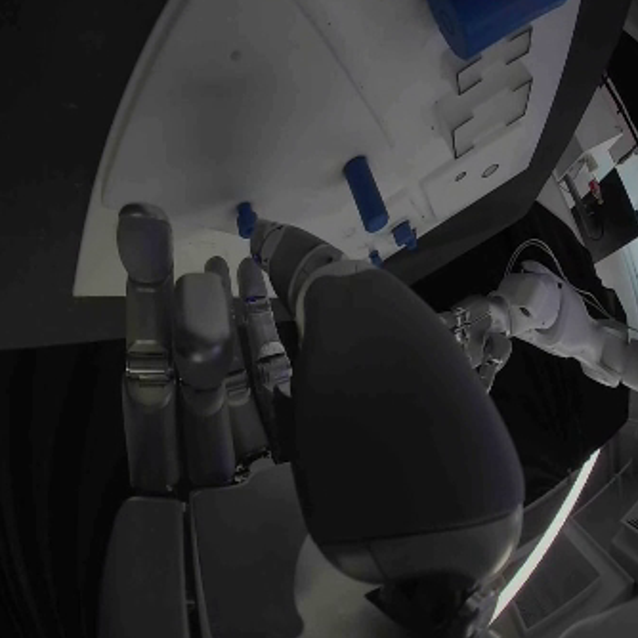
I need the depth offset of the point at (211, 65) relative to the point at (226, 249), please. -13.2 centimetres.
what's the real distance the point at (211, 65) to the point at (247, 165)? 5.3 centimetres.
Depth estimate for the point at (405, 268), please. 55.6 centimetres.
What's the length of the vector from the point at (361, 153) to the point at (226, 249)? 12.2 centimetres.
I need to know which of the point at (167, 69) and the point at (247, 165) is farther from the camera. The point at (247, 165).
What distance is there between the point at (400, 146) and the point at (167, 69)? 15.0 centimetres.
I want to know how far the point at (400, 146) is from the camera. 16.1 centimetres.
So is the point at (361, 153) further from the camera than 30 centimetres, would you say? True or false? False.
